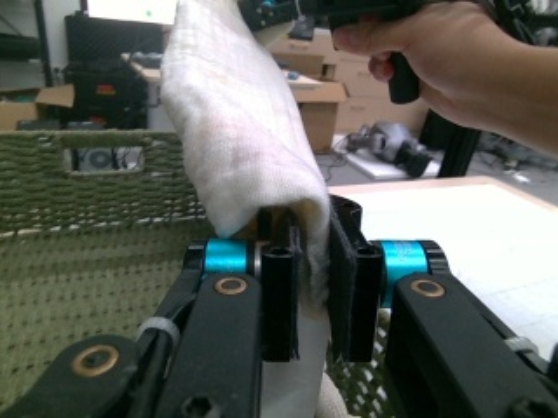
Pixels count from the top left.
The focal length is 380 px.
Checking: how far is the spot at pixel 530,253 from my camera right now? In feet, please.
1.8
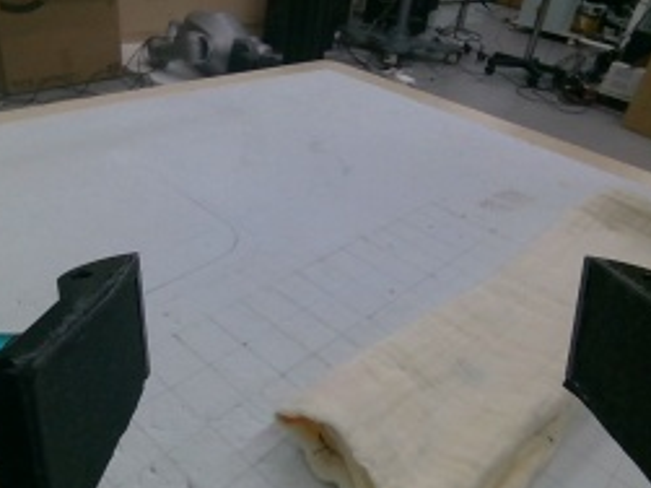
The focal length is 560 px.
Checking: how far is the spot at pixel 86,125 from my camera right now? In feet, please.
1.4
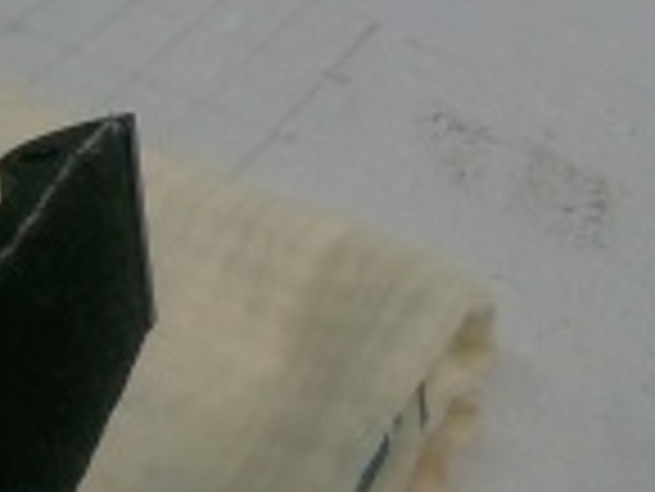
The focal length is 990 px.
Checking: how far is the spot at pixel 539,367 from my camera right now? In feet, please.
0.6
